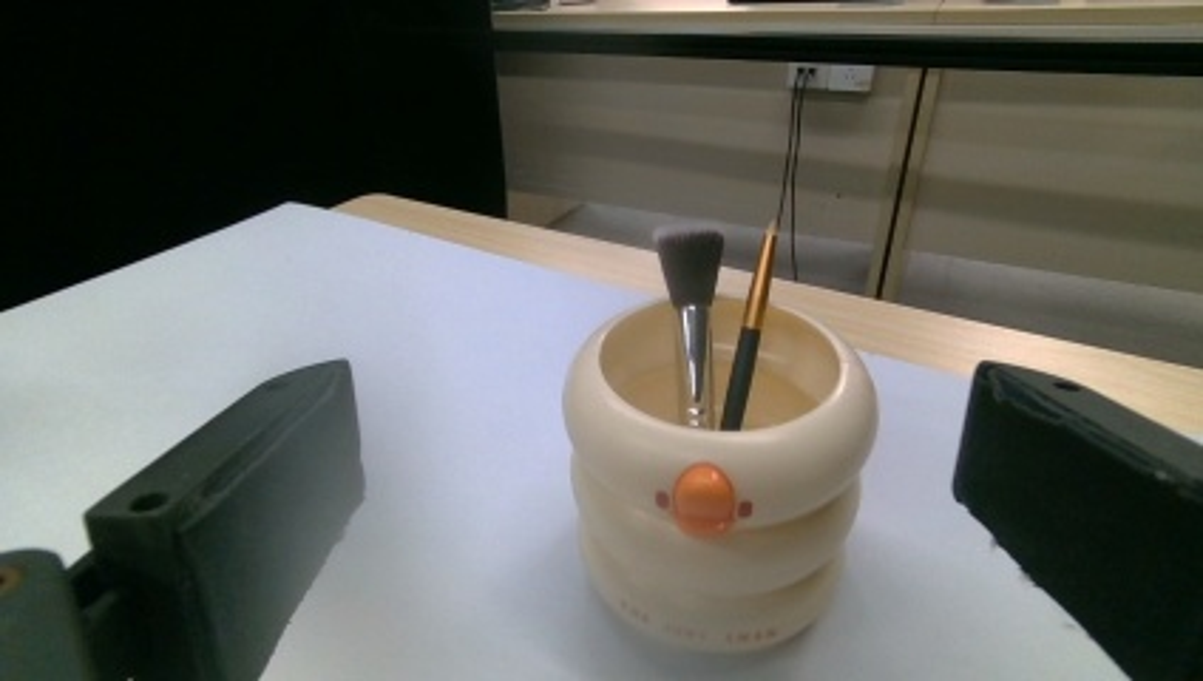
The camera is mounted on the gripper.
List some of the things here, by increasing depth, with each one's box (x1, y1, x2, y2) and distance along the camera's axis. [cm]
1. cream ceramic cup: [565, 298, 877, 653], 18.5 cm
2. makeup brush: [655, 227, 724, 428], 21.9 cm
3. white power outlet: [786, 62, 874, 94], 130.3 cm

